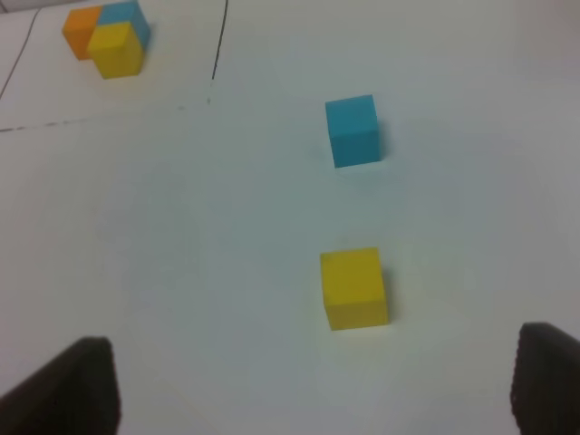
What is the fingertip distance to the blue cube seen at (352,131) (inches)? The blue cube seen at (352,131) is 12.6 inches away.
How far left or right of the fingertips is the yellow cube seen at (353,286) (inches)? 1.5 inches right or so.
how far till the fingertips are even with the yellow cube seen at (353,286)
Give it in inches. 8.0 inches.
